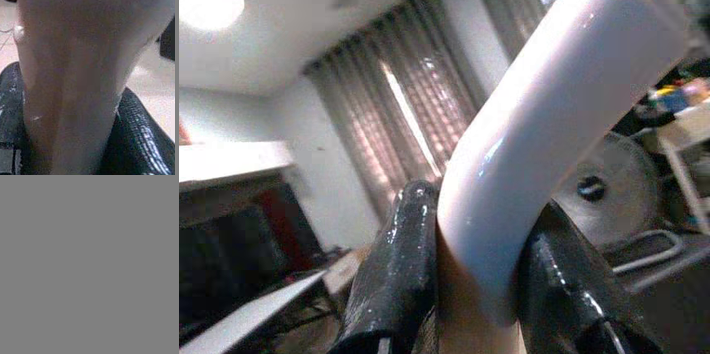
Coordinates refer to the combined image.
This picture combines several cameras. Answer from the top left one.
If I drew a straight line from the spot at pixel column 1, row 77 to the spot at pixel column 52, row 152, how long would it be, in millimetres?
28mm

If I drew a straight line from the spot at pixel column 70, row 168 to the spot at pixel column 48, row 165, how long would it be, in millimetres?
5mm

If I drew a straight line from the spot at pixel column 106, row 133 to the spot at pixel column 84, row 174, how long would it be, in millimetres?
13mm

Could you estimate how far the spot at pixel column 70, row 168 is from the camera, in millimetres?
68mm

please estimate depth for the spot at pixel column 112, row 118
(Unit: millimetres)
64mm

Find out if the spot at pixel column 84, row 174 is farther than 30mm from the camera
yes

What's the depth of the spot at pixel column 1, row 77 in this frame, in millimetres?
81mm

